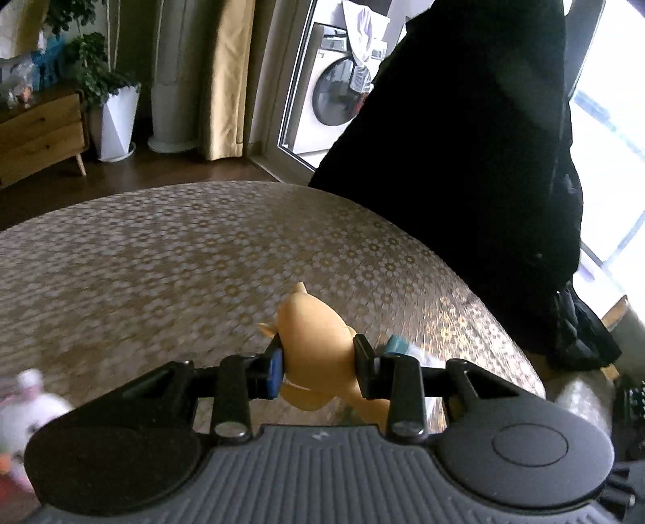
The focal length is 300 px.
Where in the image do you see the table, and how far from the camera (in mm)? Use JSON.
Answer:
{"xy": [161, 250], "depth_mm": 388}

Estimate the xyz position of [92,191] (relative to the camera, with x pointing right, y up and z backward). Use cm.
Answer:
(-107.8, 36.7, -109.8)

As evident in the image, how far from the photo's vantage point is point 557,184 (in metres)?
0.515

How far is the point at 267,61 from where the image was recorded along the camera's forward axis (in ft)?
3.800

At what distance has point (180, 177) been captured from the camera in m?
1.298

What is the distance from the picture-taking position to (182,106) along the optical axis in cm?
126.6

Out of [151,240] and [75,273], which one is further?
[151,240]

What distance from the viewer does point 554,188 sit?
51.4 centimetres

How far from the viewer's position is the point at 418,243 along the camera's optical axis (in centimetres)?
54.2

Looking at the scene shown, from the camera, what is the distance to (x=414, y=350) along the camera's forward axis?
34.9cm

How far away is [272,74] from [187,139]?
1.900 feet

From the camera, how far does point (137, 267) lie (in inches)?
14.05

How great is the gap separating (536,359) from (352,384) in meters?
0.696

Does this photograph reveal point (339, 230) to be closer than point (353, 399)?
No

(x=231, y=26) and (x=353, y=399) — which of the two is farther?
(x=231, y=26)

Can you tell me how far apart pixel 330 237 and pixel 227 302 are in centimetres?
20.7

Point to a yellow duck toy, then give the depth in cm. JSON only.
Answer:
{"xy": [318, 338], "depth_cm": 12.7}

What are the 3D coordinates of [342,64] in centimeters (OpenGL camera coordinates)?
(13.1, 115.8, -143.1)

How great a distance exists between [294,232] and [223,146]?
45.82 inches
